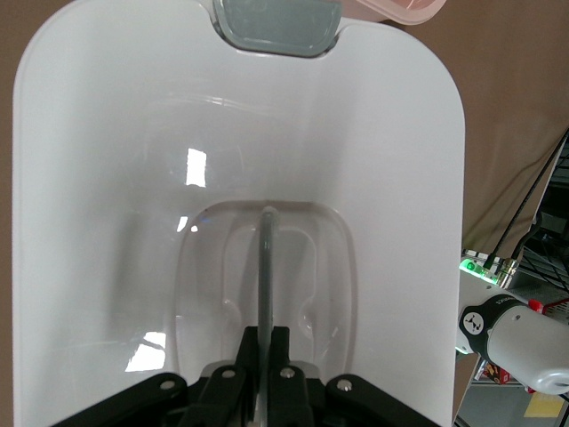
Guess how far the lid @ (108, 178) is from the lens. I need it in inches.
About 6.9 inches
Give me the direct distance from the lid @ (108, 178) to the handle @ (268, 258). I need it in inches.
About 3.6 inches
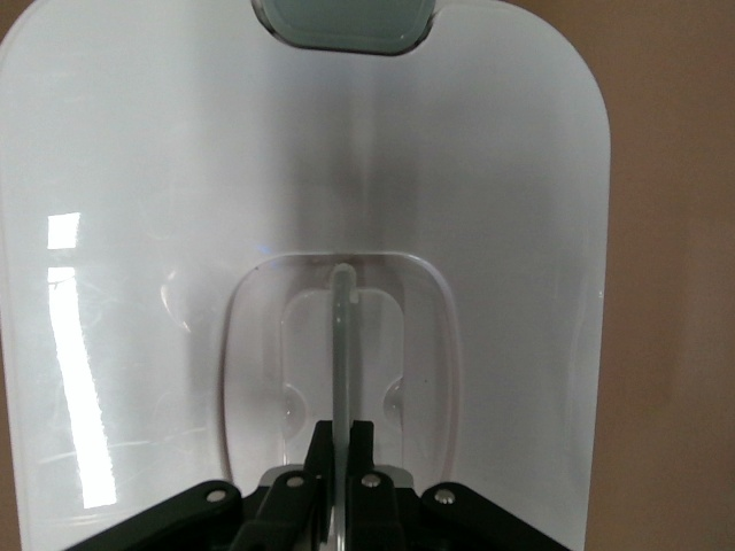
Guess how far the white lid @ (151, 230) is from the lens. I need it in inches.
About 6.6 inches
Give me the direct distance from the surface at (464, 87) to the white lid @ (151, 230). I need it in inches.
About 5.5 inches
